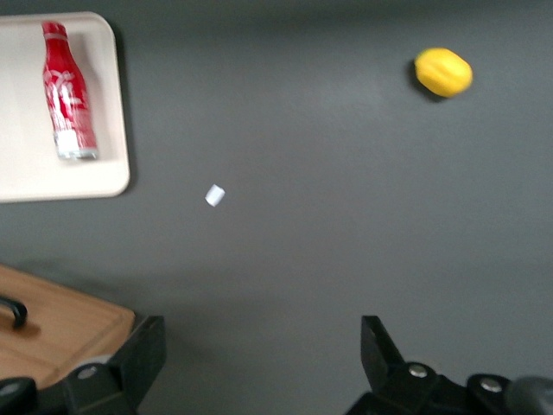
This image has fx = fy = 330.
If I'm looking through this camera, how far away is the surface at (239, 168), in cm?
roughly 52.3cm
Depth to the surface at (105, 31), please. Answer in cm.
roughly 49.8cm
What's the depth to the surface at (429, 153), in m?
roughly 0.523m
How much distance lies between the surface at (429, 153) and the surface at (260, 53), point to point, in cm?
roughly 30.5cm
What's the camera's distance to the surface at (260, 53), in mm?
roughly 504mm
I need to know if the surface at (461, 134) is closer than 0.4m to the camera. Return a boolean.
false
